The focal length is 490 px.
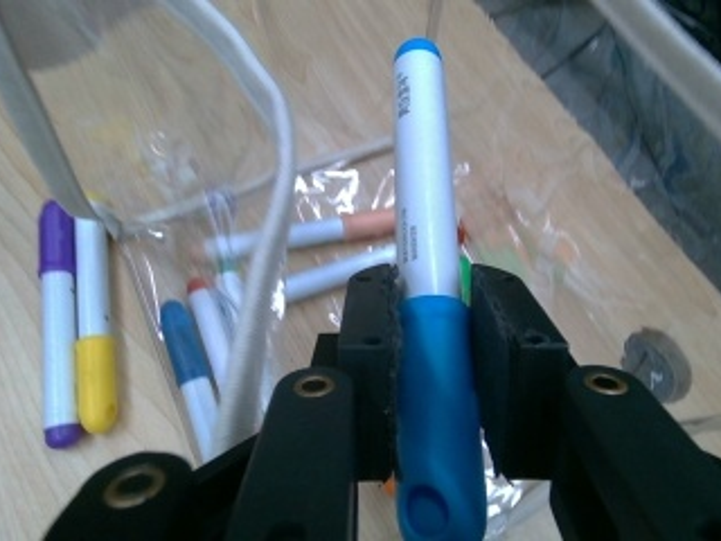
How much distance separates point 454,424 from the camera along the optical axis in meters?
0.088

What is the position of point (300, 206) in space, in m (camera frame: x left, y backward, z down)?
(0.038, -0.317, -0.041)

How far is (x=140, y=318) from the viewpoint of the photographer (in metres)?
0.275

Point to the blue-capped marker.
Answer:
(426,258)

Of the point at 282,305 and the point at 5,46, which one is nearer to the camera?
the point at 5,46

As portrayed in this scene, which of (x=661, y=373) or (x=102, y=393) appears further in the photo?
(x=661, y=373)

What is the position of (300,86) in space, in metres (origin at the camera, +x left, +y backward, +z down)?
(0.043, -0.358, -0.133)

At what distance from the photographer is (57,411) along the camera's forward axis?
23.8 centimetres

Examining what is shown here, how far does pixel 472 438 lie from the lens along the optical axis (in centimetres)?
8.8

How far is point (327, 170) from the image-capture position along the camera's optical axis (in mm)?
330

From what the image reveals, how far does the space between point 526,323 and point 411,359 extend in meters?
0.025

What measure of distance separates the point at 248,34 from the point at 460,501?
37.5 cm

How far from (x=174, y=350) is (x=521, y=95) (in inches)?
12.44

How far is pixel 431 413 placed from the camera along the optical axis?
89 mm

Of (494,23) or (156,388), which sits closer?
(156,388)

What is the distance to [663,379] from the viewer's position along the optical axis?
0.984 ft

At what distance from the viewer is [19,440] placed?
0.244m

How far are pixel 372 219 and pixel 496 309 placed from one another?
220 millimetres
